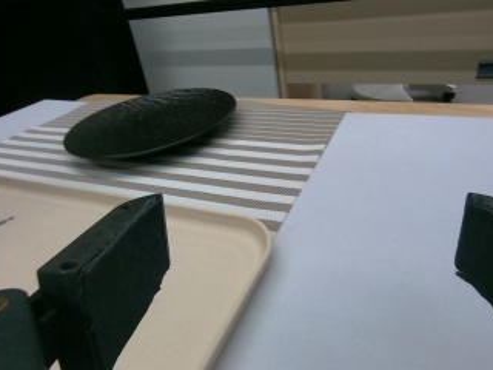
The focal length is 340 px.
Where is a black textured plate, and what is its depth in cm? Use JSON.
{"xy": [154, 121], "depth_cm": 44.2}
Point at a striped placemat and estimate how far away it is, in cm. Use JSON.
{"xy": [239, 173], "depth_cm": 32.0}
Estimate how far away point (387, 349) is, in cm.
16.3
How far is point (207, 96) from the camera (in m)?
0.47
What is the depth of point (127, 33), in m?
1.41
